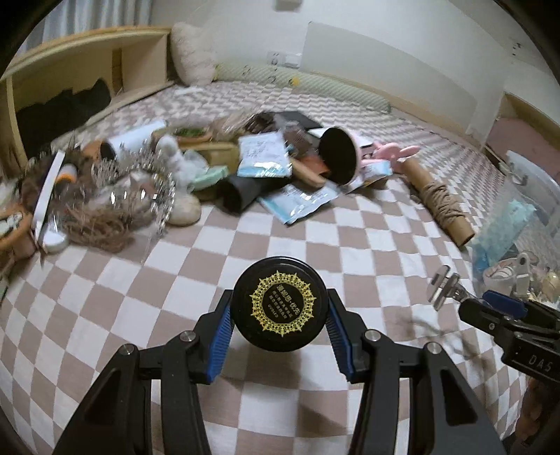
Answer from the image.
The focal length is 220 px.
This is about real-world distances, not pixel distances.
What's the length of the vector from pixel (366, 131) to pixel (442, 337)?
~0.594m

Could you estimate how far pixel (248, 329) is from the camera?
It's roughly 0.097m from the lens.

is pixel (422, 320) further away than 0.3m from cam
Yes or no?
no

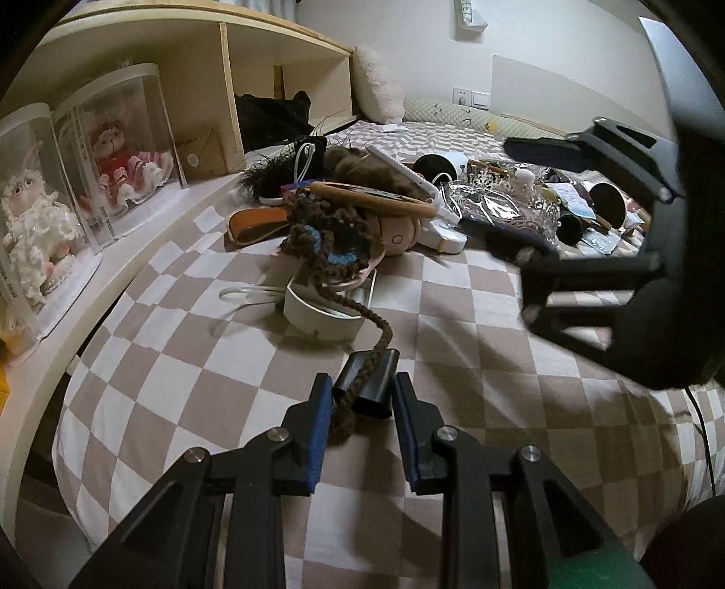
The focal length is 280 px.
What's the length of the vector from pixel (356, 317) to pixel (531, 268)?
~0.091m

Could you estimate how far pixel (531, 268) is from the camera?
It's roughly 0.101m from the lens.

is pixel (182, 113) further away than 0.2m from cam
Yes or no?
yes

